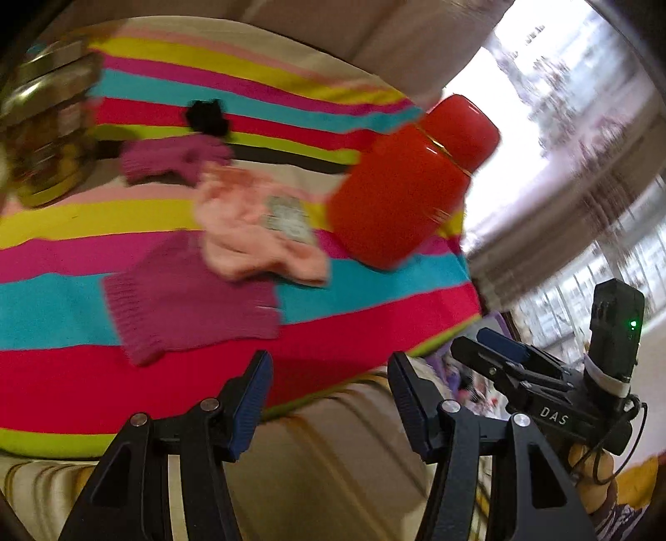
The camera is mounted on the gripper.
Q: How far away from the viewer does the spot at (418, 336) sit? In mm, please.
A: 308 mm
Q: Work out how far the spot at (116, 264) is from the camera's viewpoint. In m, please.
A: 0.165 m
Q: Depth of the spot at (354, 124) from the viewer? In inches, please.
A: 19.3 in
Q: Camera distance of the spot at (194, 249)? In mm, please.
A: 202 mm
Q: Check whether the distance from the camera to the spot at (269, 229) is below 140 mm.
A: No
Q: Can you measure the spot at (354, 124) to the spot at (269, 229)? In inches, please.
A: 16.4 in
